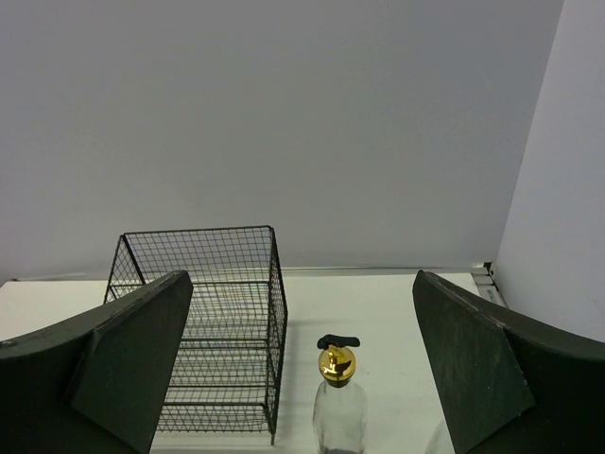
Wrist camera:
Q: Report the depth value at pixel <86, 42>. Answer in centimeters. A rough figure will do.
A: Approx. 60cm
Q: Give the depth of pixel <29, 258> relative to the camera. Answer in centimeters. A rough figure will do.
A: Approx. 91cm
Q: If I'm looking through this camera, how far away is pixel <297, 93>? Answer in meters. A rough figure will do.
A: Approx. 0.63m
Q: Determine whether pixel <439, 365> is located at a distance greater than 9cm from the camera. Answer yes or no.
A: Yes
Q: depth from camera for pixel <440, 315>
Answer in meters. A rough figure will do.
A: Approx. 0.12m
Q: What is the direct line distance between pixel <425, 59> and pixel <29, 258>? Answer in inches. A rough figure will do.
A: Approx. 39in
